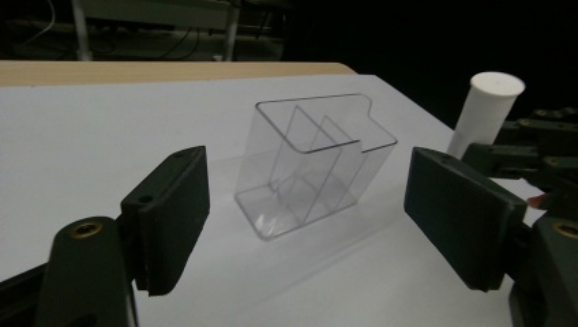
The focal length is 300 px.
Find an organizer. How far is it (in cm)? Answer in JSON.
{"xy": [280, 196], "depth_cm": 22.3}
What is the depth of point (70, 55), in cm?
140.9
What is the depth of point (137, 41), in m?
1.70
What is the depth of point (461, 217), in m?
0.08
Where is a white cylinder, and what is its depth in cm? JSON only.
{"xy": [496, 87], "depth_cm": 17.2}
